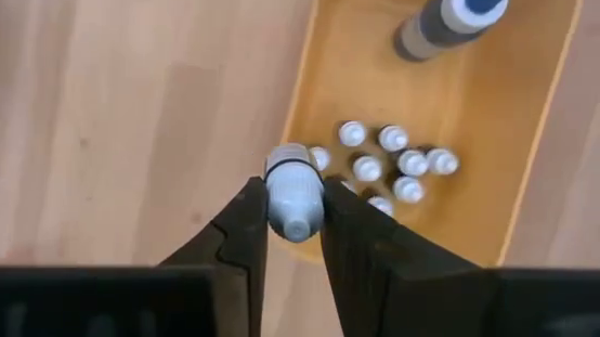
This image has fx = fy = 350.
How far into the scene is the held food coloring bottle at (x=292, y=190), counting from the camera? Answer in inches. About 3.6 inches from the camera.
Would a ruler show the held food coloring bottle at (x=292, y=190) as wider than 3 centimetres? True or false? False
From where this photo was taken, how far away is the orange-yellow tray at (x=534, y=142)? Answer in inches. The orange-yellow tray at (x=534, y=142) sits about 8.1 inches away.
